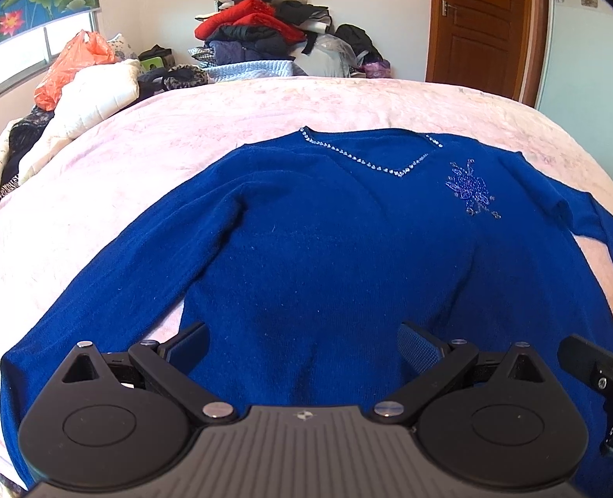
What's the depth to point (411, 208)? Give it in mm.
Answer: Approximately 277 mm
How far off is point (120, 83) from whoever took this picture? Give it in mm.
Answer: Approximately 616 mm
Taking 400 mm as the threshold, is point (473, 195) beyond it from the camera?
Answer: No
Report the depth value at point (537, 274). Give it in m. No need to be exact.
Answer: Approximately 0.21 m
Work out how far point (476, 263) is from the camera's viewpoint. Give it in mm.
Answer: Approximately 224 mm
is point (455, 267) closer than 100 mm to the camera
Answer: No
